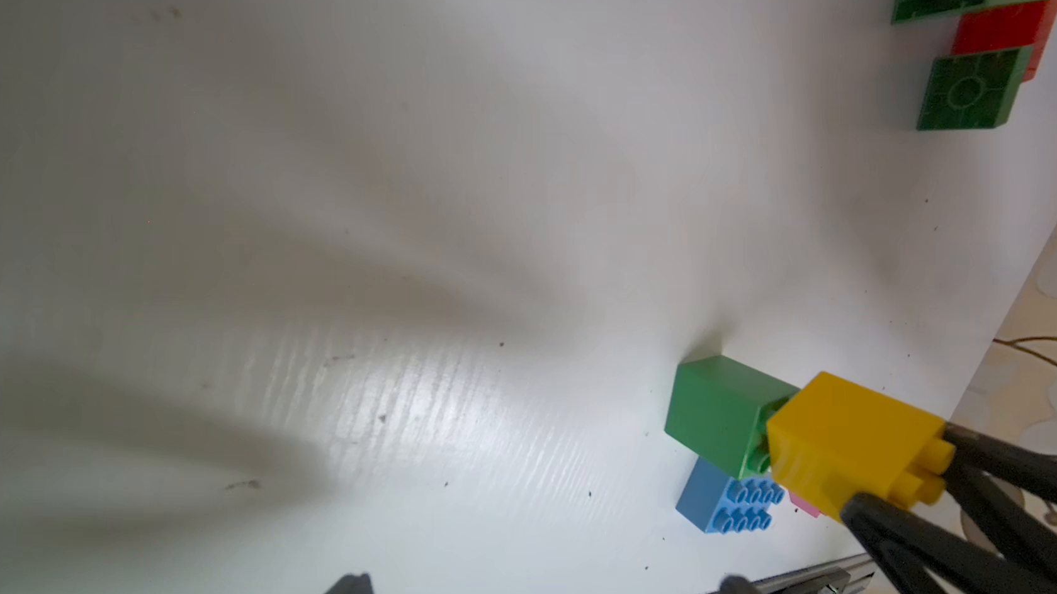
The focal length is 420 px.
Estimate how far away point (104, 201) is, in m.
0.071
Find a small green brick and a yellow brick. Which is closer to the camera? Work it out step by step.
Small green brick: pixel (724, 403), depth ≈ 16.5 cm
Yellow brick: pixel (850, 440), depth ≈ 14.3 cm
Depths: 14.3 < 16.5
Closer: yellow brick
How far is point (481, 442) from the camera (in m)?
0.134
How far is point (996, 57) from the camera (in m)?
0.201
